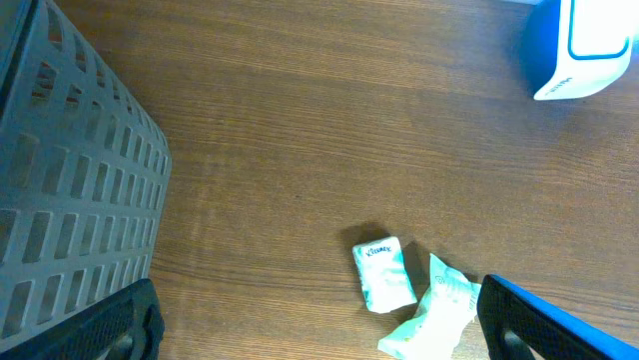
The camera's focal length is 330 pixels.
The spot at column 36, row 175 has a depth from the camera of 17.1cm.
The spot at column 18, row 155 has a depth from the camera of 15.7cm.
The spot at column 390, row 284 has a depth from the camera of 35.2cm.
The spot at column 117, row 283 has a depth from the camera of 29.3cm.
